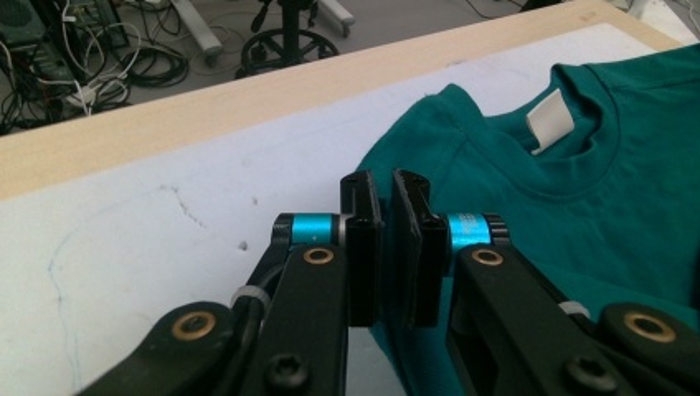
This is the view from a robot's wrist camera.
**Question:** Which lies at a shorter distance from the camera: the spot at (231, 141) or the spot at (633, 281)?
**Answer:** spot at (633, 281)

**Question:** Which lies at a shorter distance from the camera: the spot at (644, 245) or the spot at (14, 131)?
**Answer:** spot at (644, 245)

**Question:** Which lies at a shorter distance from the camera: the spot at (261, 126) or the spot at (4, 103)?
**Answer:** spot at (261, 126)

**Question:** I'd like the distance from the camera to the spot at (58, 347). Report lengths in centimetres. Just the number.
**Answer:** 16.7

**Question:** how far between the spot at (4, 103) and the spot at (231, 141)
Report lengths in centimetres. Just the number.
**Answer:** 116.7

